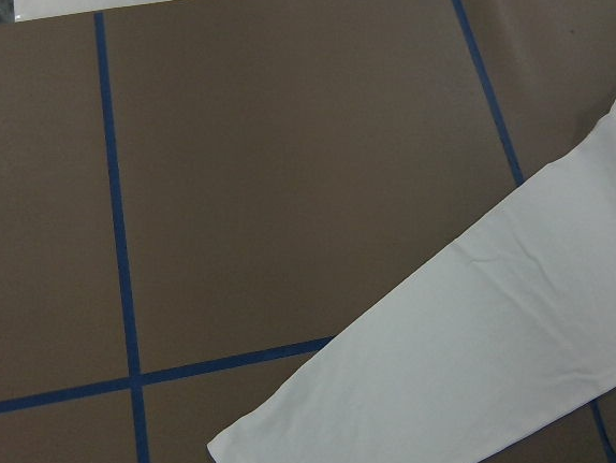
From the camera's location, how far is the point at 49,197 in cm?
49.3

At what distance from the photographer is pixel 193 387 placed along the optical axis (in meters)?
0.444

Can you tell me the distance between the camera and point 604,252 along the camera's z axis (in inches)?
19.21

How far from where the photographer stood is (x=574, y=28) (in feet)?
1.862

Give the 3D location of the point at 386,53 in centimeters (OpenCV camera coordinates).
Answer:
(8.7, -19.7, 55.1)

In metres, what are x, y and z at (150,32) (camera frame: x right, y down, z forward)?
(-0.172, -0.218, 0.551)

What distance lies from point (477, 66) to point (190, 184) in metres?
0.336

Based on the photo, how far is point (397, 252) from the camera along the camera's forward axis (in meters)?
0.484

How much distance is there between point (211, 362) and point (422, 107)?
0.335 meters

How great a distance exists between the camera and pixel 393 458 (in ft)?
1.409

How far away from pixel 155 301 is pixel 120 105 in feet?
0.693

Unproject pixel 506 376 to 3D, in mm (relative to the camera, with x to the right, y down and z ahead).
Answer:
(180, 132, 451)

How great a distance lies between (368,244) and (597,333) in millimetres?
230

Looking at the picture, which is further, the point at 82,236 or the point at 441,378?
the point at 82,236

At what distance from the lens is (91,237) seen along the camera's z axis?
0.482 m

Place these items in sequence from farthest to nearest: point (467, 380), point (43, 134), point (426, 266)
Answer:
point (43, 134)
point (426, 266)
point (467, 380)

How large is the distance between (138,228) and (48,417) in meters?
0.182

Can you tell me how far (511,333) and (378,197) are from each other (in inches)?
7.09

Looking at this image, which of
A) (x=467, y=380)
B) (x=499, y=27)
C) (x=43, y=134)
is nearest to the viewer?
(x=467, y=380)

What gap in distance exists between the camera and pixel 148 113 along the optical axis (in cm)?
52.2

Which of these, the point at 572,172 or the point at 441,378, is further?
the point at 572,172

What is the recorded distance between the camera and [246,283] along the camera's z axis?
47.3cm

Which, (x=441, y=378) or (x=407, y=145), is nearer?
(x=441, y=378)
